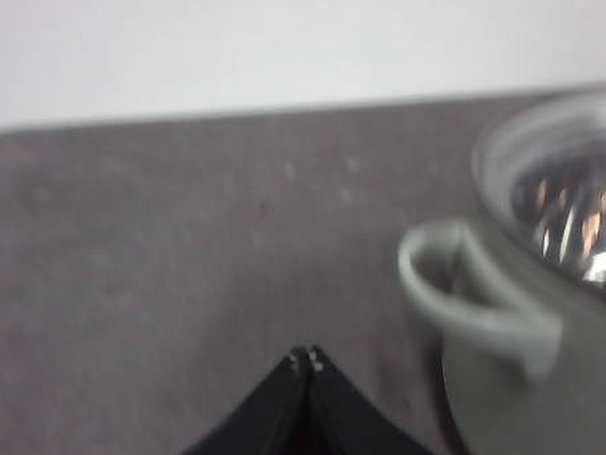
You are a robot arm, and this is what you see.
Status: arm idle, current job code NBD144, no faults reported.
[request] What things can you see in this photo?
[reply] I can see part of a rounded container with a handle and a shiny top, a dark surface with a pale area beyond it, and the dark tips of a gripper.
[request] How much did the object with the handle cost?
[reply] I can't tell its price from a photo.
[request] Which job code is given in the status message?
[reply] The job code is NBD144.
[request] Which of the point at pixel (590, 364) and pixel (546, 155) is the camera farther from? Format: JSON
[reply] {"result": "pixel (546, 155)"}
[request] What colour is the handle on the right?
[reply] The handle is a pale greyish green.
